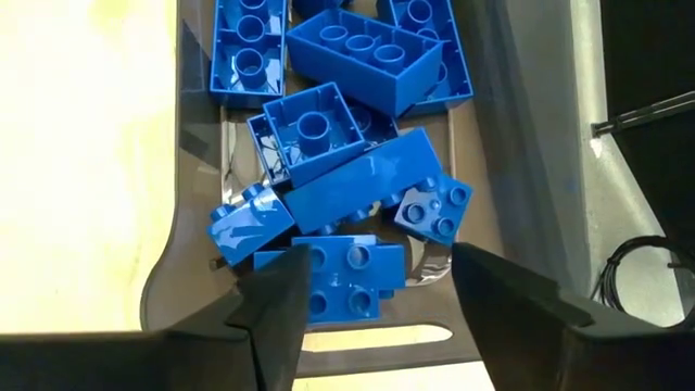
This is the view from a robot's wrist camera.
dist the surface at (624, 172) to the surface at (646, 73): 12.6in
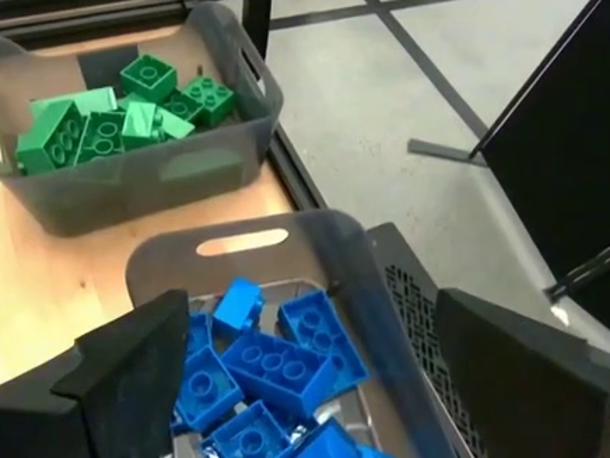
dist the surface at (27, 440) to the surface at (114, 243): 12.1in
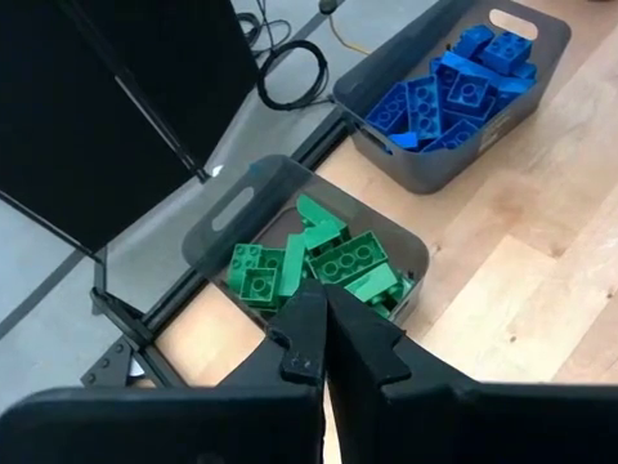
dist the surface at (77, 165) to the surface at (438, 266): 51.5in
